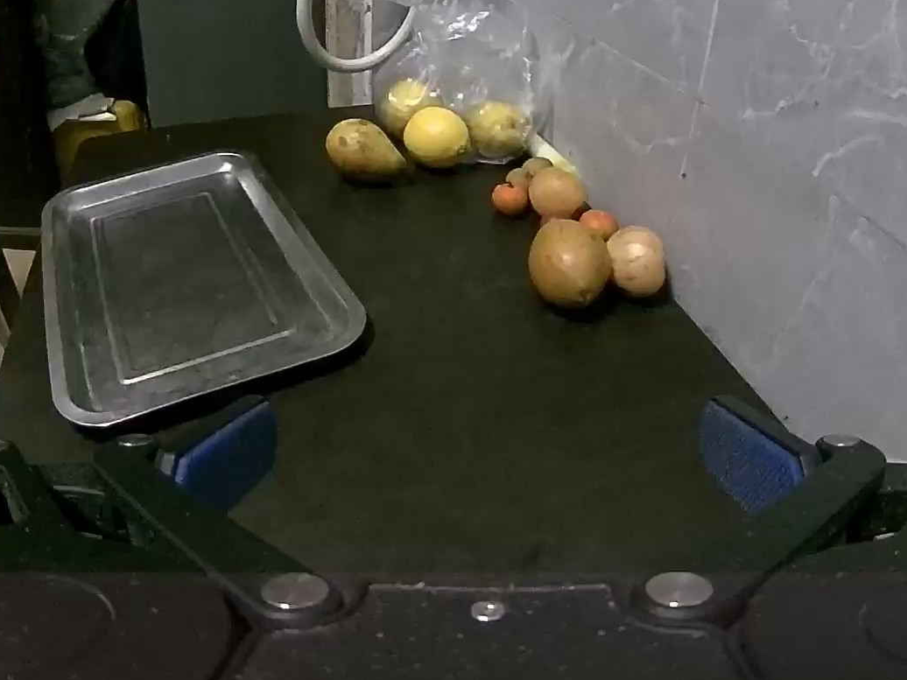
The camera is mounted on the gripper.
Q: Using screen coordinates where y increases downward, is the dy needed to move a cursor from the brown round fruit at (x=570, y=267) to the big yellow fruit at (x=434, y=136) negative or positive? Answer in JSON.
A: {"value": "negative"}
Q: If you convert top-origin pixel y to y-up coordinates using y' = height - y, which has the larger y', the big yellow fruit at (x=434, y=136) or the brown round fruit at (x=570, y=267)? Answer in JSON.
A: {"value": "the big yellow fruit"}
